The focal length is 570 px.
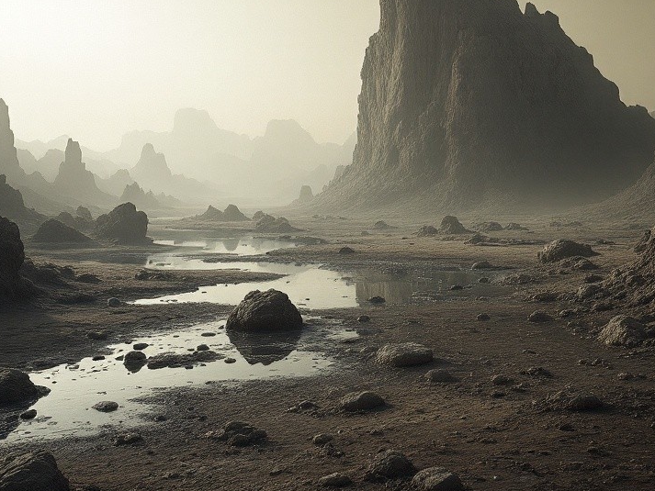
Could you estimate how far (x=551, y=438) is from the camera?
832 centimetres

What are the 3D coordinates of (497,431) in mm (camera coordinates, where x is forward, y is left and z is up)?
(8783, -2517, -2771)

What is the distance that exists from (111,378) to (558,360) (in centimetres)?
1003

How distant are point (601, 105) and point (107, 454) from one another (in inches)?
3355

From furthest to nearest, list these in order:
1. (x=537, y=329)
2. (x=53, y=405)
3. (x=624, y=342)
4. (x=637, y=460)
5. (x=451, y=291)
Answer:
(x=451, y=291), (x=537, y=329), (x=624, y=342), (x=53, y=405), (x=637, y=460)

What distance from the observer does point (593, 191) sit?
240 ft

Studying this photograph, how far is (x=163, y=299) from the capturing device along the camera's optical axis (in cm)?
2411

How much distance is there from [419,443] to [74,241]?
48.7m

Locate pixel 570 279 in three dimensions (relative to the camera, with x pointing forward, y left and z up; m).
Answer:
(23.23, -9.55, -1.33)

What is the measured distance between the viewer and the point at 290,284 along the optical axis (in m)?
28.6

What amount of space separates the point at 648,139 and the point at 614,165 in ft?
21.0

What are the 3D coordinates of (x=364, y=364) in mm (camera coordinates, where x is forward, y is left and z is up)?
(13662, -849, -2806)

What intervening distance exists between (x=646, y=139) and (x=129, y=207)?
6555 cm

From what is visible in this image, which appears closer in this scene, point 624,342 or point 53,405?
point 53,405

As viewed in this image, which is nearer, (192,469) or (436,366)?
(192,469)

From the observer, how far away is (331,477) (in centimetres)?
725

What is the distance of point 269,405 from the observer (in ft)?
36.2

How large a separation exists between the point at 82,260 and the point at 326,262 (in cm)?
1731

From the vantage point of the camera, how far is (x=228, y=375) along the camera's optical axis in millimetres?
13226

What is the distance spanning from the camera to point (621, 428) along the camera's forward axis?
856 cm

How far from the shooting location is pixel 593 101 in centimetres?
8010

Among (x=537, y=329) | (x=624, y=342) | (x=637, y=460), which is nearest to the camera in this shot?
(x=637, y=460)
